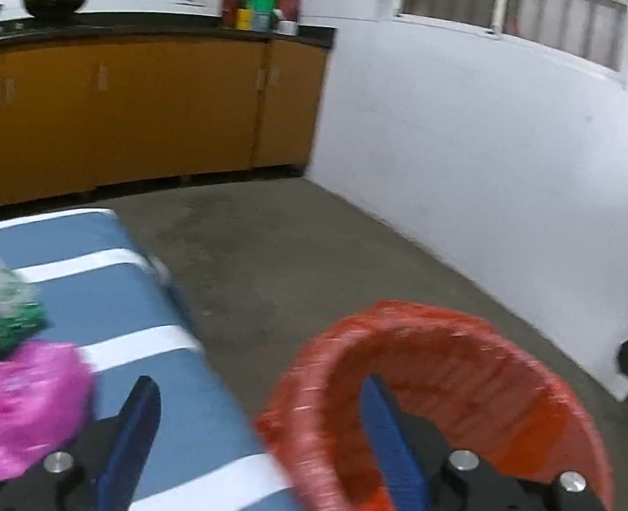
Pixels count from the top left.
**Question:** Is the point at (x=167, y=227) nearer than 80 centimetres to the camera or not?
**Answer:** no

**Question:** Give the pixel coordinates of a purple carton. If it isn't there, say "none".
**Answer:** none

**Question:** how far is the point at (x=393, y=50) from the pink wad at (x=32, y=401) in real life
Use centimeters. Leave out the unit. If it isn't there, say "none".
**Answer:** 186.0

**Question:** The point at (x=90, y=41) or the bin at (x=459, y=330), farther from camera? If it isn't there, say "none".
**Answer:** point at (x=90, y=41)

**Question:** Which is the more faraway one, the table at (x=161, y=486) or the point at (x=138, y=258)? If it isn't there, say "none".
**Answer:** point at (x=138, y=258)

